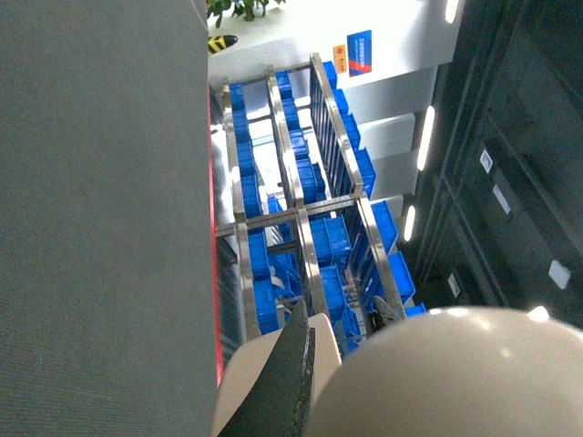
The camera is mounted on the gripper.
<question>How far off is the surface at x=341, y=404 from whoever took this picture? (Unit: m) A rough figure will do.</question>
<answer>0.07 m</answer>
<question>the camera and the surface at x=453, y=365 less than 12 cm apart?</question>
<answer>yep</answer>
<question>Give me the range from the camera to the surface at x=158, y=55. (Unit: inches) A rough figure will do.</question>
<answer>27 in</answer>
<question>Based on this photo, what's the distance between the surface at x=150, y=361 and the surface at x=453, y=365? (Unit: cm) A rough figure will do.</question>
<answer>41 cm</answer>
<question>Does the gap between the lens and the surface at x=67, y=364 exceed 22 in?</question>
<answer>nope</answer>
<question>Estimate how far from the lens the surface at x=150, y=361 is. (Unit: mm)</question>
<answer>404 mm</answer>
